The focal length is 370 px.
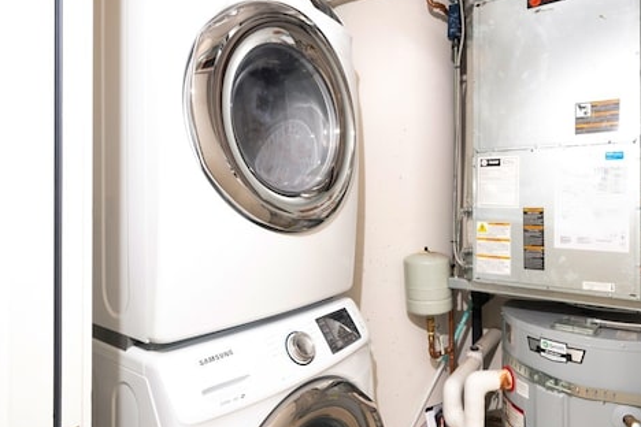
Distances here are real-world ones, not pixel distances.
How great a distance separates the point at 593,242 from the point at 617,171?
0.22 metres

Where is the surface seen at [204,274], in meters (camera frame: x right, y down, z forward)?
(-0.23, 0.12, 0.79)

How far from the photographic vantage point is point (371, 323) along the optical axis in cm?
147

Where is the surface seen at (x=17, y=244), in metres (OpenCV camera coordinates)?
(-0.41, 0.04, 0.57)

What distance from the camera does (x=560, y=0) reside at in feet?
3.35

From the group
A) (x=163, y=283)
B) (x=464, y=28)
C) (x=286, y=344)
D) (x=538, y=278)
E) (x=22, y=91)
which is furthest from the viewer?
(x=464, y=28)

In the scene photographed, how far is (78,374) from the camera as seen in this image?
0.63 metres

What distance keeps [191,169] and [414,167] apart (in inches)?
34.5

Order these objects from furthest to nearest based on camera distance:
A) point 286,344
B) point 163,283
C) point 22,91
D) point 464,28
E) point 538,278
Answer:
1. point 464,28
2. point 538,278
3. point 286,344
4. point 163,283
5. point 22,91

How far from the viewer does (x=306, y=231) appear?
0.96 meters

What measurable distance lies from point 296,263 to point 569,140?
88cm

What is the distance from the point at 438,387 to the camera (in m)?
1.48

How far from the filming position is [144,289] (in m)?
0.78

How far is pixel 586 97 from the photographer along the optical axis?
0.99 metres

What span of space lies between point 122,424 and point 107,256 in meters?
0.34

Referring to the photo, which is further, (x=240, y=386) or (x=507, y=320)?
(x=507, y=320)

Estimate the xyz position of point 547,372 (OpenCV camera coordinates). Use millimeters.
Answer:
(686, 479, 1079)

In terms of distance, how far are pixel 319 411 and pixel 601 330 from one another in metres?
0.87

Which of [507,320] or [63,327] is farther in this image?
[507,320]

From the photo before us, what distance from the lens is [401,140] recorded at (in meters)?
1.39

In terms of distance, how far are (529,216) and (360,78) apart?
2.68 ft

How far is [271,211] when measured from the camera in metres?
0.86

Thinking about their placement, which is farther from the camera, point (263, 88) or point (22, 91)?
point (263, 88)
